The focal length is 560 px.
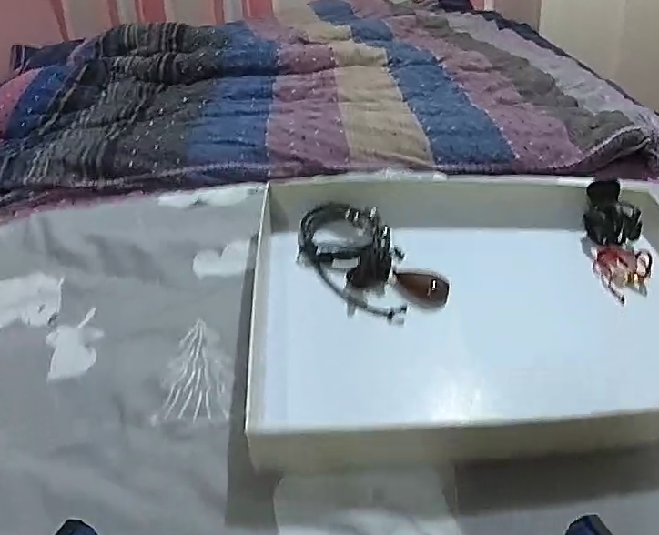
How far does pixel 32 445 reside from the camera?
0.893ft

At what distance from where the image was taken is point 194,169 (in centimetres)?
107.9

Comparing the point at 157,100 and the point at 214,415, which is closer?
the point at 214,415

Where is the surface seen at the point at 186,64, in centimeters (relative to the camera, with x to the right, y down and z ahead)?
(-41.4, -61.4, 155.6)

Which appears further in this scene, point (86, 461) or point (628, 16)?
point (628, 16)

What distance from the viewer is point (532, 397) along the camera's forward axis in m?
0.297

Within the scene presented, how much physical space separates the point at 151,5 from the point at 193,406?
9.115 feet

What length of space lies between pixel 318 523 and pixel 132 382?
0.142m

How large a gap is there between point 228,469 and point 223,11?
9.089 ft

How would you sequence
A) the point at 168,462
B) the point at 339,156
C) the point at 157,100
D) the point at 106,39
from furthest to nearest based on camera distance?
the point at 106,39
the point at 157,100
the point at 339,156
the point at 168,462

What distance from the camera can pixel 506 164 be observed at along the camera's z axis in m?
1.074

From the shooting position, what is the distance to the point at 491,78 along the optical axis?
4.812 feet

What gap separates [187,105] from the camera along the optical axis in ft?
4.479

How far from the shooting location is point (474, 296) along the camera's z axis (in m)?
0.371

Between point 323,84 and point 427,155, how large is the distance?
1.561 ft

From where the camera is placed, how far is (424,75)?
1.491 meters

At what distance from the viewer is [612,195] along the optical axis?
1.392ft

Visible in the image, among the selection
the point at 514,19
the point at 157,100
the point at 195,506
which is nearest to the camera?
the point at 195,506

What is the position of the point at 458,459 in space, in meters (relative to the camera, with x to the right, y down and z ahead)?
(0.064, 0.093, 0.260)

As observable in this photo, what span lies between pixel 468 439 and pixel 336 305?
14.0cm

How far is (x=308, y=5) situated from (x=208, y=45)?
3.581 ft

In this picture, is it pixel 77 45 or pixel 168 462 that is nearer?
pixel 168 462

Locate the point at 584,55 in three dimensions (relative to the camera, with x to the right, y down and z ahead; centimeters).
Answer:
(111.2, -98.9, 220.3)
